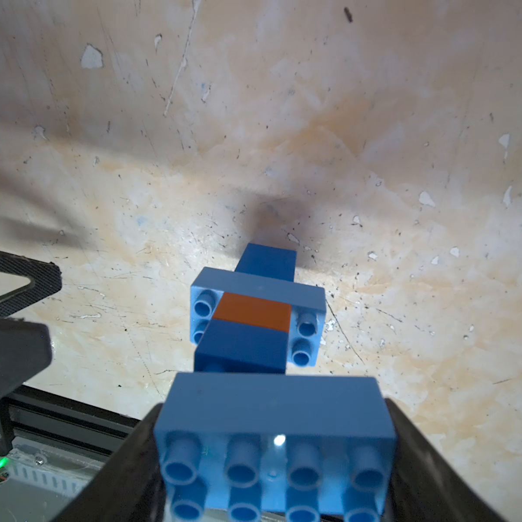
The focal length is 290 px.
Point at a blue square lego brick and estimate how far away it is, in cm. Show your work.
Position in the image: (238, 349)
Opposite edges: (198, 345), (287, 348)
Apparent span = √((287 - 198)² + (348 - 345)²) = 89 px
Actual span ≈ 3.2 cm
Depth = focal length · actual span / apparent span = 290 · 3.2 / 89 = 10.4 cm
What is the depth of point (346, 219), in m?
0.174
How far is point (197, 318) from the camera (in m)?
0.142
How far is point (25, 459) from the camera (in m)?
0.297
